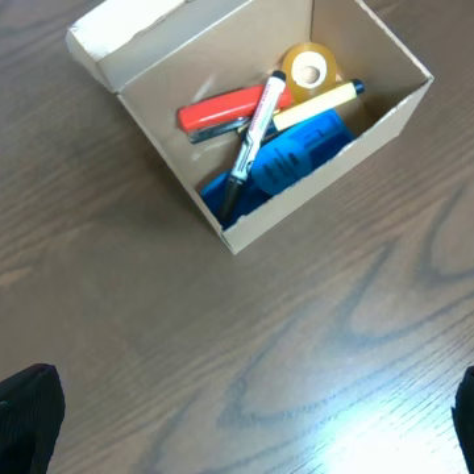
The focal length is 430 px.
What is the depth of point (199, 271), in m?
0.385
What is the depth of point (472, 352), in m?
0.358
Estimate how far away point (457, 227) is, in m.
0.379
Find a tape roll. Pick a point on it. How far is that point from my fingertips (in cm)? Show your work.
Where the fingertips would meet: pixel (250, 389), depth ≈ 9.5 cm
Tape roll: pixel (311, 67), depth ≈ 40.2 cm
Ahead = object depth - fingertip depth = 40.2 - 9.5 = 30.7 cm
Right of the fingertips ≈ 5.4 cm
Down from the fingertips ≈ -19.4 cm
Total distance = √(ahead² + right² + down²) = √(30.7² + 5.4² + (-19.4)²) = 36.7 cm
